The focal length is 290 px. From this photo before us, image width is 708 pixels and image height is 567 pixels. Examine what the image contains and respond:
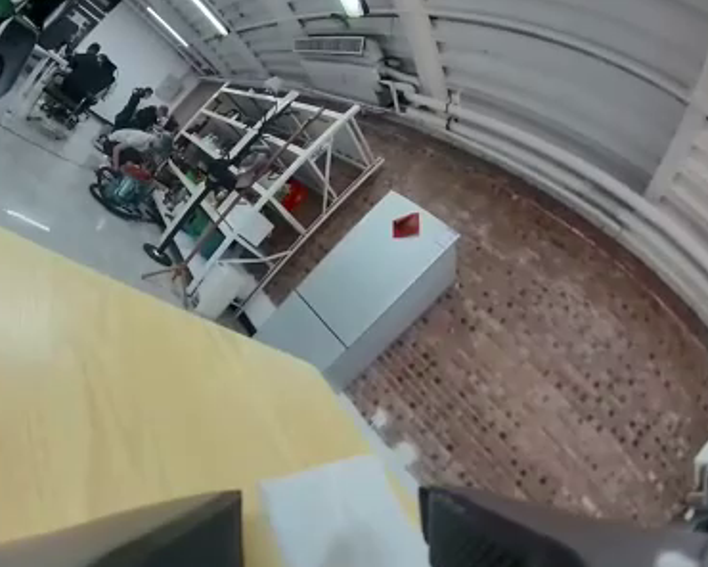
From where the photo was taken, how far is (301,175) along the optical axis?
107.51 inches

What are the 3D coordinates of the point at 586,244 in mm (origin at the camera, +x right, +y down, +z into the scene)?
(1621, -342, 1784)

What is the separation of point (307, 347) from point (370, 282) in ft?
1.635

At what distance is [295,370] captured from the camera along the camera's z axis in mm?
449

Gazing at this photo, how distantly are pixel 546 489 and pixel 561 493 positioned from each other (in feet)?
0.331

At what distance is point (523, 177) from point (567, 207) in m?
0.414

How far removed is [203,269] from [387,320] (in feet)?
4.919

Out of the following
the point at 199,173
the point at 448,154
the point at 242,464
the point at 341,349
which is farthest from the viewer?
the point at 199,173

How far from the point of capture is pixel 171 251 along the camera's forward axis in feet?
8.069

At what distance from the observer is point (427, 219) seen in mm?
1585

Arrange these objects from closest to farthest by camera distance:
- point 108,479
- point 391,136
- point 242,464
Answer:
point 108,479, point 242,464, point 391,136

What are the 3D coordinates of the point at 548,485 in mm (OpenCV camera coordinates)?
(1184, 1115, 1261)

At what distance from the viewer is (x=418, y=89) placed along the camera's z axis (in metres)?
2.484

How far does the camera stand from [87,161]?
8.528 ft

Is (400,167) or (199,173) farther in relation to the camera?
(199,173)

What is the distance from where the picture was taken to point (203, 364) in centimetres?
25.4

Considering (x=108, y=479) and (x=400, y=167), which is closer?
(x=108, y=479)

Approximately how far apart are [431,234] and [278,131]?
8.504 feet

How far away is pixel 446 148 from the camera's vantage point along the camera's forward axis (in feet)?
8.352

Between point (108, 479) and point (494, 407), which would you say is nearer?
point (108, 479)

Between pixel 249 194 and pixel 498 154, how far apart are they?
6.460ft

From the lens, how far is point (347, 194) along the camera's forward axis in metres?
2.624

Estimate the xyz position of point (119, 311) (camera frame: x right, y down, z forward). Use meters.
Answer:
(-0.205, 0.015, 0.208)
